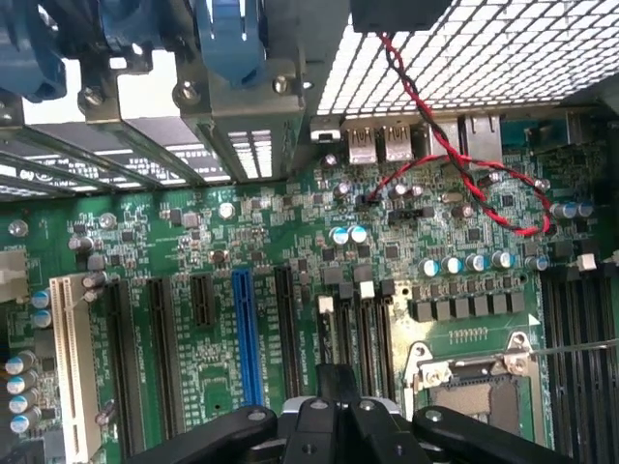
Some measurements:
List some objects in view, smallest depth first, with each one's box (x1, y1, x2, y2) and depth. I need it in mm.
1. blue plastic clip: [0, 0, 67, 102]; 71 mm
2. blue plastic clip: [194, 0, 266, 87]; 73 mm
3. white expansion slot: [49, 274, 102, 464]; 174 mm
4. black expansion slot: [104, 280, 145, 461]; 186 mm
5. black expansion slot: [147, 277, 185, 440]; 186 mm
6. blue expansion slot: [232, 269, 264, 405]; 187 mm
7. black expansion slot: [190, 274, 217, 327]; 188 mm
8. black expansion slot: [275, 266, 302, 398]; 190 mm
9. green motherboard: [0, 121, 614, 463]; 191 mm
10. black memory slot: [335, 299, 353, 365]; 195 mm
11. black memory slot: [316, 310, 335, 363]; 196 mm
12. black memory slot: [356, 301, 376, 396]; 197 mm
13. black memory slot: [374, 298, 396, 401]; 199 mm
14. black expansion slot: [542, 274, 619, 464]; 207 mm

